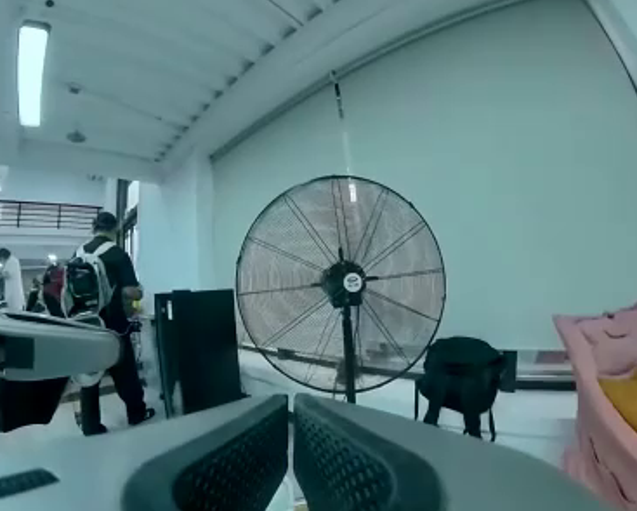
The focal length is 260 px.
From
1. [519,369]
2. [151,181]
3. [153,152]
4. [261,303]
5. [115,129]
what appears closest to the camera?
[261,303]

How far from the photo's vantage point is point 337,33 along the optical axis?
4.919ft

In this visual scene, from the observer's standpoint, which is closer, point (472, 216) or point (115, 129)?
point (472, 216)

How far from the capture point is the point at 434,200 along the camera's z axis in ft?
4.598

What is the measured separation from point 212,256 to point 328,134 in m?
1.753

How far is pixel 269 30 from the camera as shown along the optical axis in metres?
1.635

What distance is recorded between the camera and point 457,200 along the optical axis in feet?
4.355

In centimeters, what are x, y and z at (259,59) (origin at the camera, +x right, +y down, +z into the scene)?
(-46.5, -165.6, 191.0)

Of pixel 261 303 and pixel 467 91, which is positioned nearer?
pixel 261 303

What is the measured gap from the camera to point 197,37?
1.538 metres

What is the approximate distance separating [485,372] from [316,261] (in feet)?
3.019

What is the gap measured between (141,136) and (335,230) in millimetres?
2976

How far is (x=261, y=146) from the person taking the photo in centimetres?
229.4

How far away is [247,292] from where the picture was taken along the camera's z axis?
0.859m

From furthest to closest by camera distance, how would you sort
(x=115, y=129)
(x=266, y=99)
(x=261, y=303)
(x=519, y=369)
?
(x=115, y=129)
(x=266, y=99)
(x=519, y=369)
(x=261, y=303)

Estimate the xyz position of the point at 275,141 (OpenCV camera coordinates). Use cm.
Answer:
(-36.7, -99.8, 218.5)

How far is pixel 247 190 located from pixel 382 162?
1.339 meters

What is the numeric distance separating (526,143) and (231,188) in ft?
7.937

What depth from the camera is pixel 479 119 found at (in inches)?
48.60

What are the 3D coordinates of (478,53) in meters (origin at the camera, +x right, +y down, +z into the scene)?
(0.933, -1.164, 1.200)

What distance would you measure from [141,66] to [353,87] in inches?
67.82

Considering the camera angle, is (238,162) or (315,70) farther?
(238,162)

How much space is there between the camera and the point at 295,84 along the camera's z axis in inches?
75.02
